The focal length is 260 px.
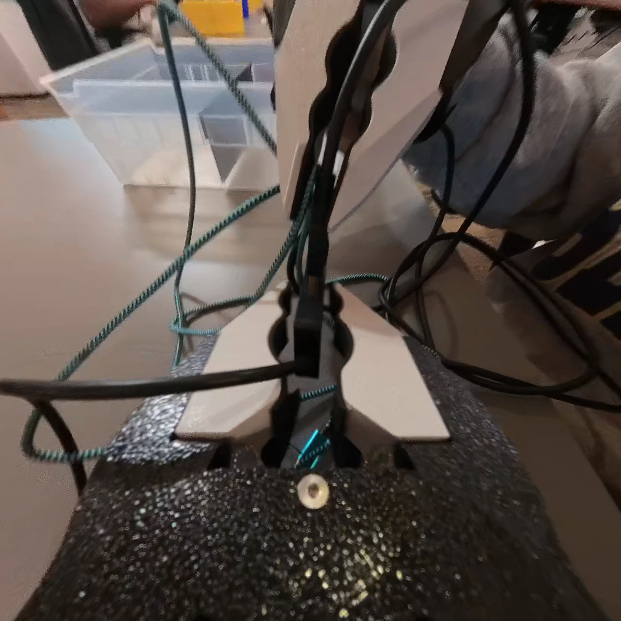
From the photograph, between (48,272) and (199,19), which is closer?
(48,272)

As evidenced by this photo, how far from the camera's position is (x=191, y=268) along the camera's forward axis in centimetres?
23.6

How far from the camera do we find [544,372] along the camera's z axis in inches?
9.09

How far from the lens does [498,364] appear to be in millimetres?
175

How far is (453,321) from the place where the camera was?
0.643ft

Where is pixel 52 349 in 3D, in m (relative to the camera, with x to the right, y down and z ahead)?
(-0.185, 0.028, 0.187)

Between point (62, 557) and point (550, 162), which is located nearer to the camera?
point (62, 557)

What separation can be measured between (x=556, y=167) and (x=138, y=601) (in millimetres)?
321

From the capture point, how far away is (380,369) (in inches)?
3.22

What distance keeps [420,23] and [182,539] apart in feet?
0.553

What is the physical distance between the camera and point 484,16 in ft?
0.323

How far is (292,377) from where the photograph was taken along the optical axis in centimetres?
17.2

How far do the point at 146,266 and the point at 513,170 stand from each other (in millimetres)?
322

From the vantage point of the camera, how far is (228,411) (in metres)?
0.068

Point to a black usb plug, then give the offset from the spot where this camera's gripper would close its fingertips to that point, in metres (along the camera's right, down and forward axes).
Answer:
[307,336], offset (-0.001, 0.024, -0.058)

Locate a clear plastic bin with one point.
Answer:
(141,111)

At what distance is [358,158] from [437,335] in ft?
0.462

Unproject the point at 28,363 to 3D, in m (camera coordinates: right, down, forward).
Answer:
(-0.195, 0.037, 0.181)

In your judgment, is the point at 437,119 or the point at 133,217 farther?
the point at 133,217
